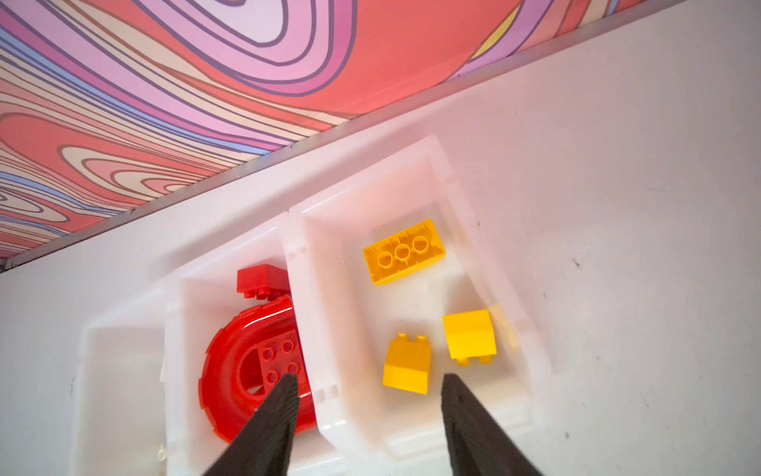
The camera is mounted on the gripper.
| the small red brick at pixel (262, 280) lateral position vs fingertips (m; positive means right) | -0.088 |
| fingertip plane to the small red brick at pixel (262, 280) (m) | 0.133 |
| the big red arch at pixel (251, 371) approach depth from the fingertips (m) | 0.084 |
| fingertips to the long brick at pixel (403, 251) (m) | 0.144 |
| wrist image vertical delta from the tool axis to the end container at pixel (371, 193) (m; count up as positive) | 0.023 |
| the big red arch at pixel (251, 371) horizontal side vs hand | left |
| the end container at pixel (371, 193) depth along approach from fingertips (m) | 0.136 |
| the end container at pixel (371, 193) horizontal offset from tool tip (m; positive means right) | 0.007 |
